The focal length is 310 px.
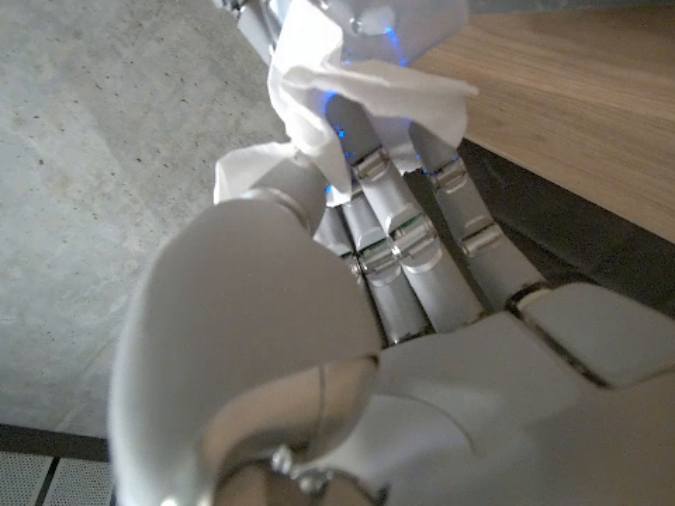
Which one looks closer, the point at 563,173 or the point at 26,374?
the point at 563,173

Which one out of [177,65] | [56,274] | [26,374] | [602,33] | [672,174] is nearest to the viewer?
[602,33]

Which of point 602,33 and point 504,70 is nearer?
point 602,33

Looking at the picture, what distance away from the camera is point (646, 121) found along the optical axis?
24.8cm

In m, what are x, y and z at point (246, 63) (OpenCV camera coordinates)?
(-0.212, -0.415, 0.786)

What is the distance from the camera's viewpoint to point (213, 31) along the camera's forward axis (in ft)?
2.431

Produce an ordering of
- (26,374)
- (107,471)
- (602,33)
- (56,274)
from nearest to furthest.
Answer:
1. (602,33)
2. (56,274)
3. (26,374)
4. (107,471)

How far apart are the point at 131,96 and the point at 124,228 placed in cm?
31.5

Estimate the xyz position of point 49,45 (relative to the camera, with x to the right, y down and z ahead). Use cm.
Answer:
(-56.1, -37.5, 68.7)

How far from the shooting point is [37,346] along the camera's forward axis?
99.4cm

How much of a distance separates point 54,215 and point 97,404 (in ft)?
2.215

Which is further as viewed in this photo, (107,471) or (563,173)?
(107,471)

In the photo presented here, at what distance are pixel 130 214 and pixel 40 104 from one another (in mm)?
259

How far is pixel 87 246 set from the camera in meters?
0.894

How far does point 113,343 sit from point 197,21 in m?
0.900

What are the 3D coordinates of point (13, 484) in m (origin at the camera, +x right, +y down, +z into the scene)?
(-1.016, 0.675, 1.081)

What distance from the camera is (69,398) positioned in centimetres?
112.2

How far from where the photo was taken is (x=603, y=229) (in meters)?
0.380

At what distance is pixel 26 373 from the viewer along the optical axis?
40.45 inches

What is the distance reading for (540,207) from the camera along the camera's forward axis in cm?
46.1

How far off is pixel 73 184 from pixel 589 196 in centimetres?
105.6

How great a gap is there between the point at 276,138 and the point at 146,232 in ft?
1.407

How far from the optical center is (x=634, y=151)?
0.918 feet
